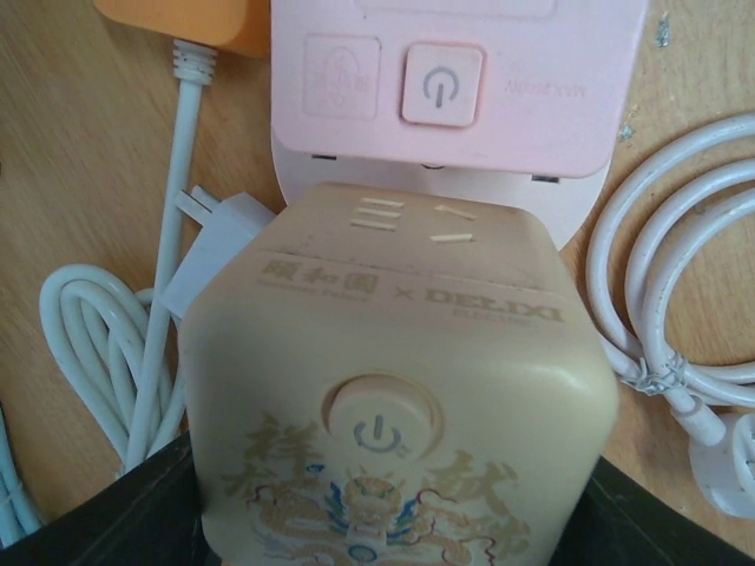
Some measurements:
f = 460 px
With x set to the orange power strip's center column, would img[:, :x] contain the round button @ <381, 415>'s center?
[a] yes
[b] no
b
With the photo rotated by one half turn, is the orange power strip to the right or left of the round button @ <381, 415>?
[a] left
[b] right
b
